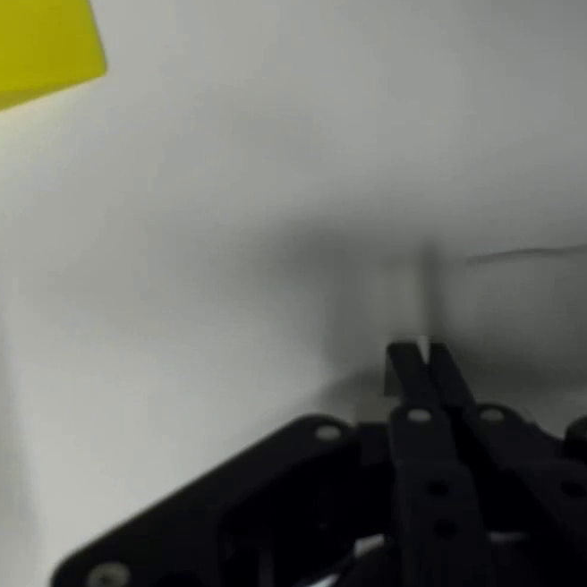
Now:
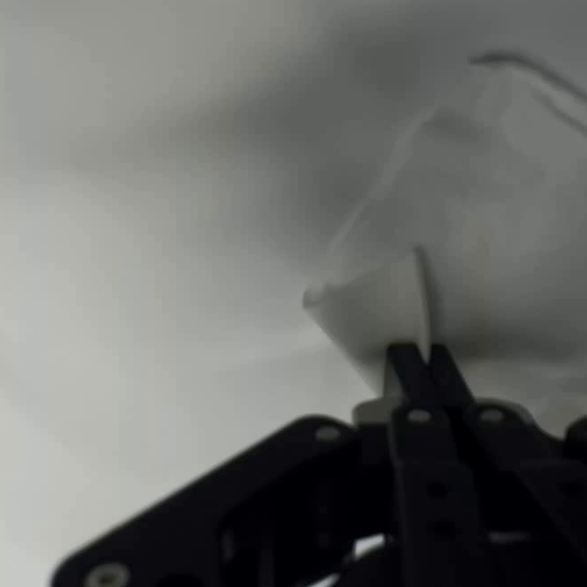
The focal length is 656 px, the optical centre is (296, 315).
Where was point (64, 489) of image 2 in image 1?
out of view
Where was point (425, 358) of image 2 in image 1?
on the gripper
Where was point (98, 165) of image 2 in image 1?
hidden
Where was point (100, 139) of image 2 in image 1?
hidden
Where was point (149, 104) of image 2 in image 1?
hidden
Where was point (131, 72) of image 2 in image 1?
hidden
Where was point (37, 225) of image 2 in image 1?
hidden
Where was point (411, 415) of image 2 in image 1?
on the gripper
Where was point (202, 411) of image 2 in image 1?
out of view
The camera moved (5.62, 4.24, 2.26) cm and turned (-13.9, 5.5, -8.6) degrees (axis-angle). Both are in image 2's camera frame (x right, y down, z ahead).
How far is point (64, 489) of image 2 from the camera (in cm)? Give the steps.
Match in image 1: out of view, so can't triangulate
Depth ≈ 19.9 cm
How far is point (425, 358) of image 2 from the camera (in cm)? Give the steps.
Match in image 1: it moves with the camera, so can't triangulate
Depth ≈ 16.0 cm
